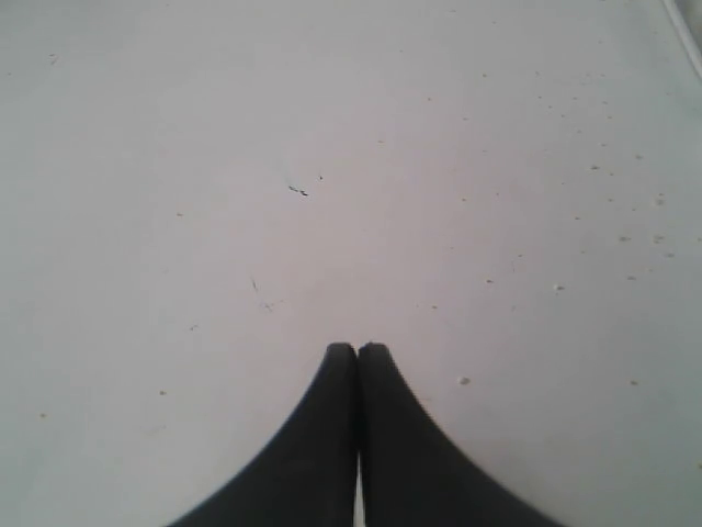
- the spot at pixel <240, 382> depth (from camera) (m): 0.24
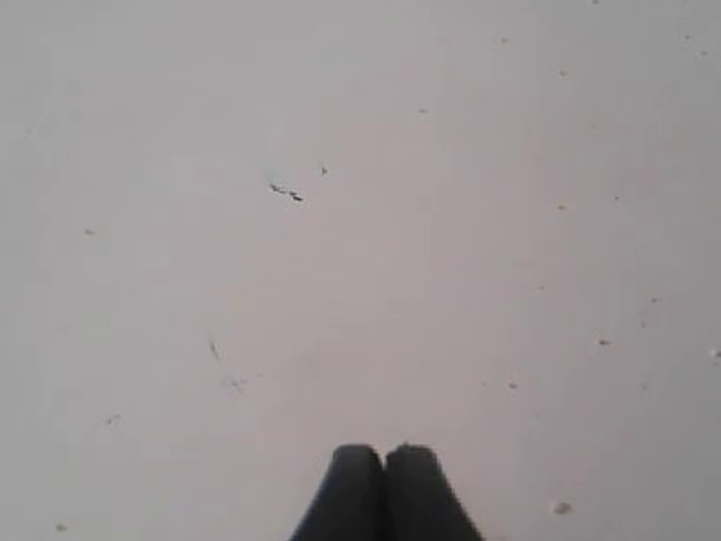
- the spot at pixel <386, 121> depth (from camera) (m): 0.34
